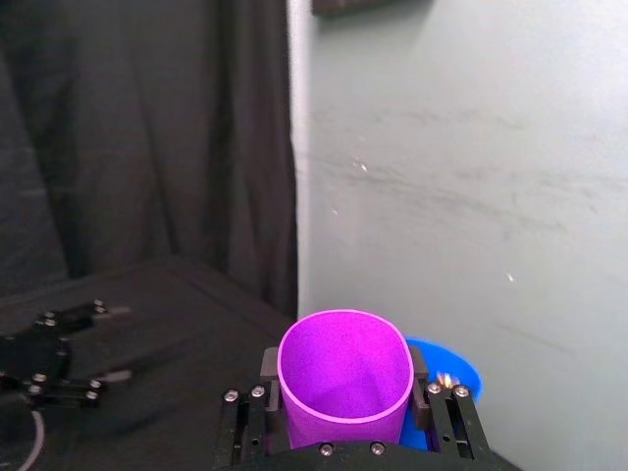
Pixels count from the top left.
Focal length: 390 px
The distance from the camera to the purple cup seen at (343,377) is 17.2 centimeters.
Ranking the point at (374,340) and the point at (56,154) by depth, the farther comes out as the point at (56,154).
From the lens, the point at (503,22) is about 53.9 centimeters away.
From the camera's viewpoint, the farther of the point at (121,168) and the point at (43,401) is the point at (121,168).
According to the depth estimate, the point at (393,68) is 69.0 centimeters from the camera.
